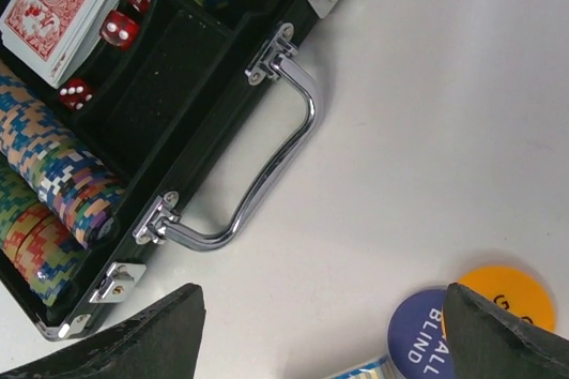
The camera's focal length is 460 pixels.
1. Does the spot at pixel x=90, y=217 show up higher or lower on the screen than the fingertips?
higher
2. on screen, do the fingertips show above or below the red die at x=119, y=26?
below
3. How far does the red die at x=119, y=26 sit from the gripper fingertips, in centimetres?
22.4 cm
